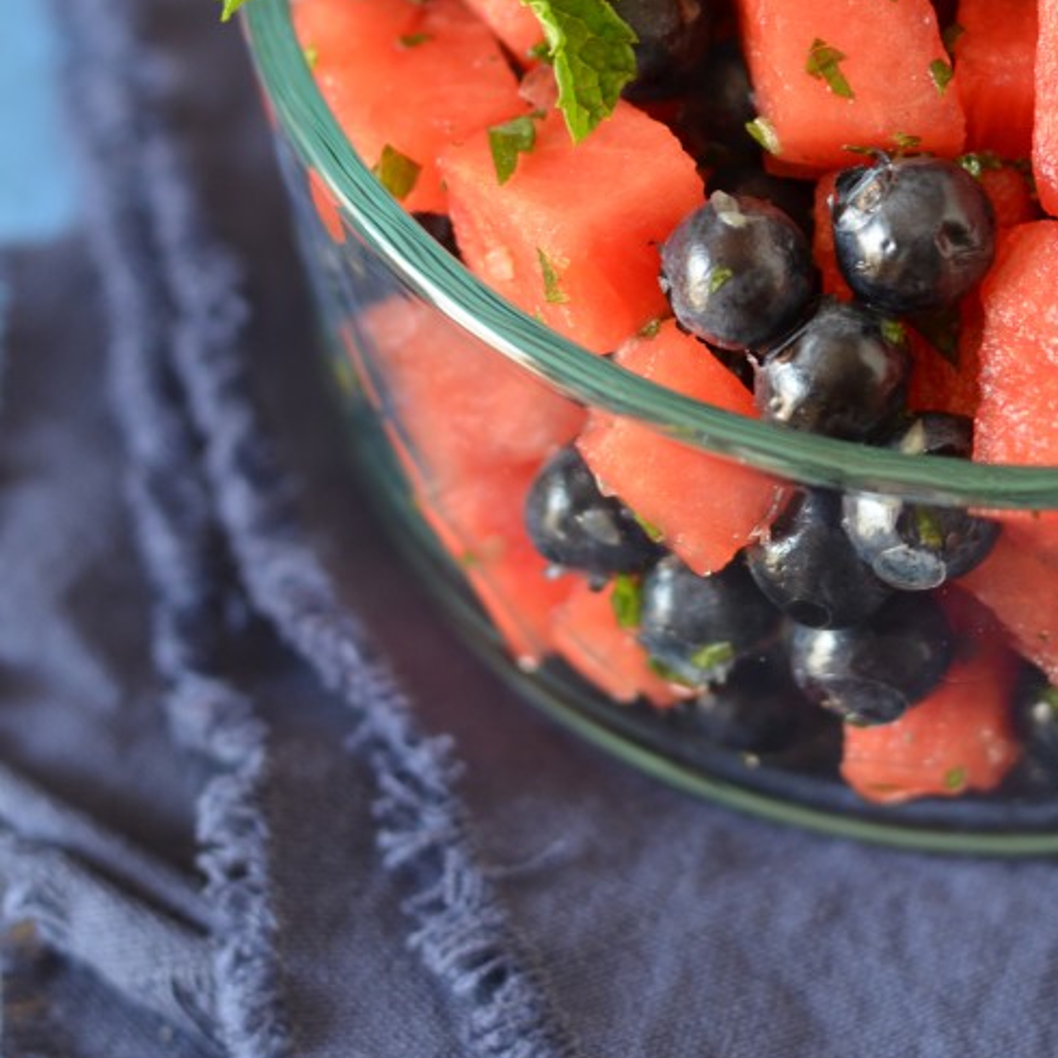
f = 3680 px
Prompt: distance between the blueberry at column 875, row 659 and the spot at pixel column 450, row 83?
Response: 7.2 centimetres

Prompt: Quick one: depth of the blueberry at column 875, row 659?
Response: 35.6 centimetres

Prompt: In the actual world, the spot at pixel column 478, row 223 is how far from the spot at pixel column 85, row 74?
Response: 12.4 centimetres

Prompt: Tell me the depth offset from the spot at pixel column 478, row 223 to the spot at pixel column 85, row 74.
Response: 10.9 centimetres

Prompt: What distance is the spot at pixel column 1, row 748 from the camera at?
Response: 39.6 centimetres

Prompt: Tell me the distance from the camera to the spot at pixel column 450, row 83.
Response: 37.4 centimetres

